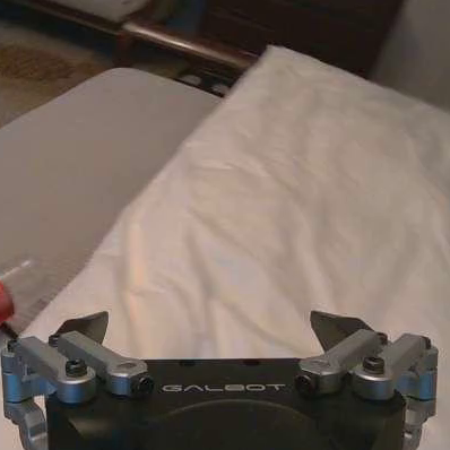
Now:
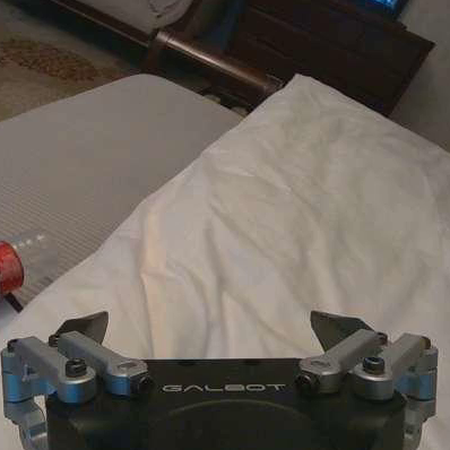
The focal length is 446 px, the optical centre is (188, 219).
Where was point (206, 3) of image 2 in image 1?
out of view
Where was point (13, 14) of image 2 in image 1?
out of view
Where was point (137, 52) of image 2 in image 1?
[110, 42]
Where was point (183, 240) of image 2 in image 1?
[166, 250]
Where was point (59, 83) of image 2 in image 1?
[35, 86]
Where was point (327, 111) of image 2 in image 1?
[304, 83]
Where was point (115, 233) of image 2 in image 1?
[98, 252]
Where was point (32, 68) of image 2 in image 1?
[5, 74]
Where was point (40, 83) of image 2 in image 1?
[15, 88]
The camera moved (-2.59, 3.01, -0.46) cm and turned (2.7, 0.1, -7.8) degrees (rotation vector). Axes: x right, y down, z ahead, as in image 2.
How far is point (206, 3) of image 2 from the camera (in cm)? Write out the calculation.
In image 1: out of view, so can't triangulate
Depth by eye ≈ 267.1 cm
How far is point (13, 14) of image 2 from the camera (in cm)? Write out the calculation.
In image 1: out of view, so can't triangulate
Depth by eye ≈ 297.4 cm
